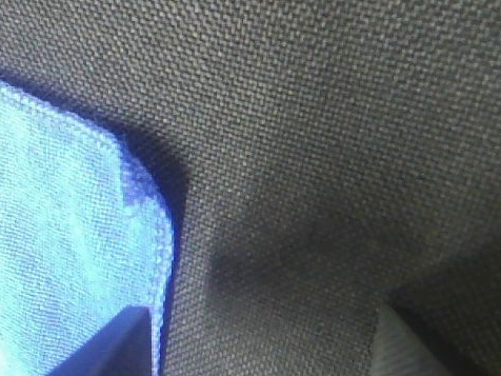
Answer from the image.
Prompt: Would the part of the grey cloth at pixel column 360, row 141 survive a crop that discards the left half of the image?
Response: yes

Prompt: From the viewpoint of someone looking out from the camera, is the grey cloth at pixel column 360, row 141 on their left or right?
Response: right

